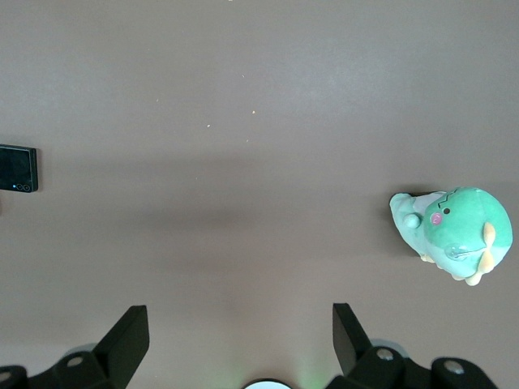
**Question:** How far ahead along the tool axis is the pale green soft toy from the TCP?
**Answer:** 23.6 centimeters

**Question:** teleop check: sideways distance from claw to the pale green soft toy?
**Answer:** 26.7 centimeters right

